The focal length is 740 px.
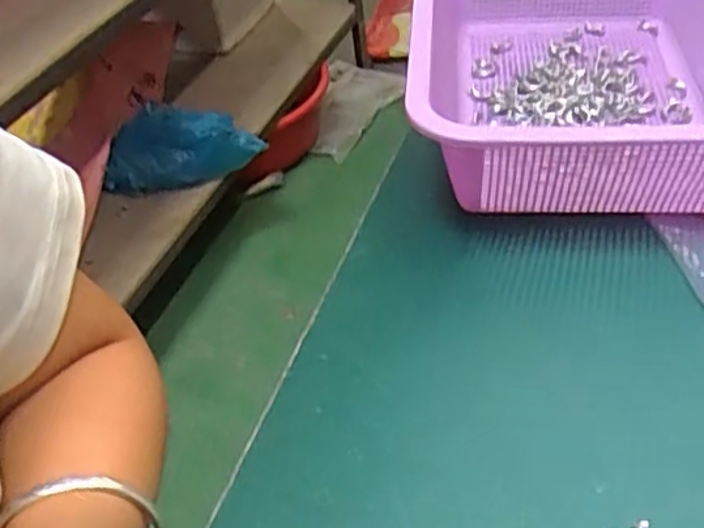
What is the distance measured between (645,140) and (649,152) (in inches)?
0.50

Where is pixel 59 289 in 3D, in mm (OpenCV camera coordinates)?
(-122, 11, 311)

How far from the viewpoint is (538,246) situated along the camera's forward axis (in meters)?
0.42

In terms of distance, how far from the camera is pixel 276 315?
1400 millimetres

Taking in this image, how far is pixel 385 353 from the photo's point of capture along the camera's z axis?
0.38 m

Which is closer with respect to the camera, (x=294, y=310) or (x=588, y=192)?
(x=588, y=192)

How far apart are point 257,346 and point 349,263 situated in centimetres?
96.5

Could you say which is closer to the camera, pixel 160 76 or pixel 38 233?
pixel 38 233

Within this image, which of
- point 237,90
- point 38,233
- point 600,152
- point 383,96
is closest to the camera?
point 38,233

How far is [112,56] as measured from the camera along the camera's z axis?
1.46 m

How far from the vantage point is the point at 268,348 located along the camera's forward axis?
4.426ft

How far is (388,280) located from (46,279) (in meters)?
0.18

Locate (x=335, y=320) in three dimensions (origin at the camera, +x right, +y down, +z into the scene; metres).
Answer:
(-0.009, 0.030, 0.397)

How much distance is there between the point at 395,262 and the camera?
1.399 ft

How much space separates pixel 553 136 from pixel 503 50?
0.22 m

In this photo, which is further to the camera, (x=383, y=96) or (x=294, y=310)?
(x=383, y=96)

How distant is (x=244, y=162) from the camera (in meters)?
1.28

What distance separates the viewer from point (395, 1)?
1.98 m

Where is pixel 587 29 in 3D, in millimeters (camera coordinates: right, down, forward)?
(180, -179, 568)

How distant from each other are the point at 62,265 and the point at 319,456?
0.14 metres

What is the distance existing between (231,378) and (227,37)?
790 mm

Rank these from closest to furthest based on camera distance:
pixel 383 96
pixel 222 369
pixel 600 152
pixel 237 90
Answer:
pixel 600 152 < pixel 222 369 < pixel 237 90 < pixel 383 96

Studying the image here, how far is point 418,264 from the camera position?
1.393 feet
